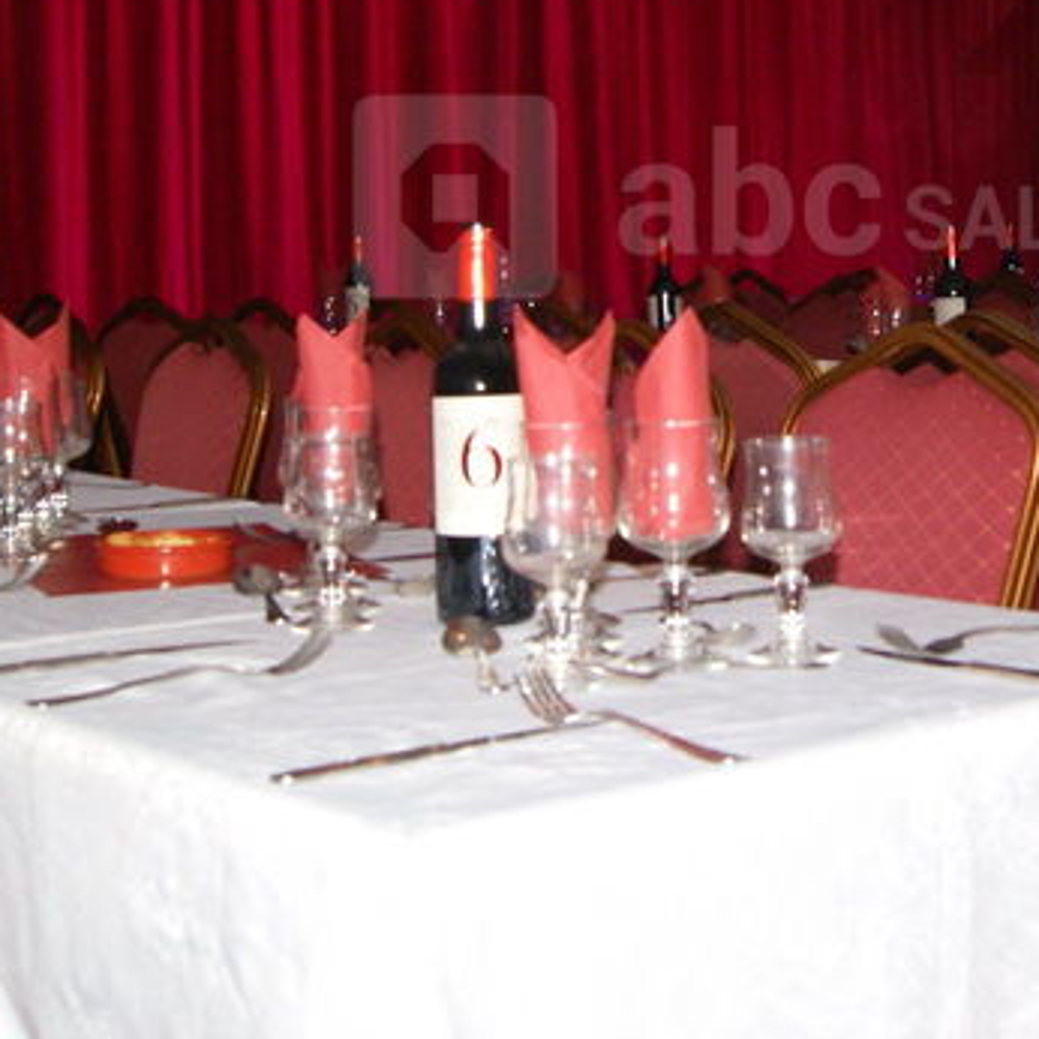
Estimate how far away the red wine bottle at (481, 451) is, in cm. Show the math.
Edge pixels: (473, 224), (488, 629)
Real size ≈ 31.0 cm
Size in pixels = √((488 − 473)² + (629 − 224)²) = 405 px
Focal length ≈ 2160 px
Depth = focal length × real size / size in pixels = 2160 × 31.0 / 405 = 165.3 cm
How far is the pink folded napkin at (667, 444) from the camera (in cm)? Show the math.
Edge pixels: (686, 309), (667, 541)
Real size ≈ 15.8 cm
Size in pixels = √((686 − 667)² + (541 − 309)²) = 233 px
Depth = focal length × real size / size in pixels = 2160 × 15.8 / 233 = 146.5 cm
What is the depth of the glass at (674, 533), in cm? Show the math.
Edge pixels: (672, 418), (672, 668)
Real size ≈ 16.9 cm
Size in pixels = 668 − 418 = 250 px
Depth = focal length × real size / size in pixels = 2160 × 16.9 / 250 = 146.0 cm
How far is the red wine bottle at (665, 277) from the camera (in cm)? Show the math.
Edge pixels: (665, 231), (664, 333)
Real size ≈ 22.4 cm
Size in pixels = √((665 − 664)² + (333 − 231)²) = 102 px
Depth = focal length × real size / size in pixels = 2160 × 22.4 / 102 = 474.4 cm
